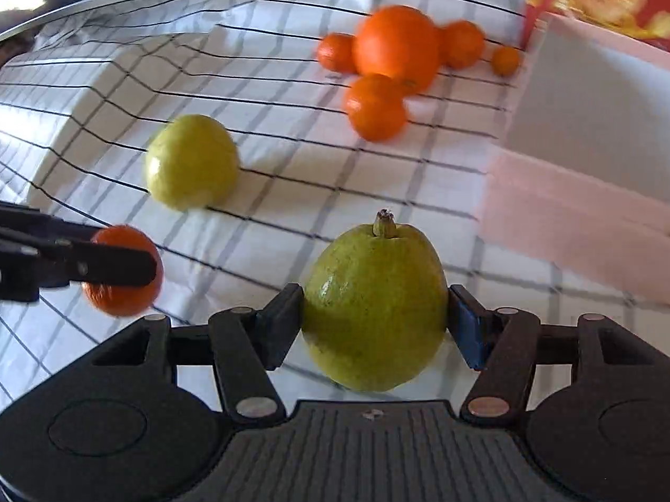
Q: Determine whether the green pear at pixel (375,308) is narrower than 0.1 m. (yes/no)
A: yes
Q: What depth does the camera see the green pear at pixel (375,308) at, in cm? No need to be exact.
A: 11 cm
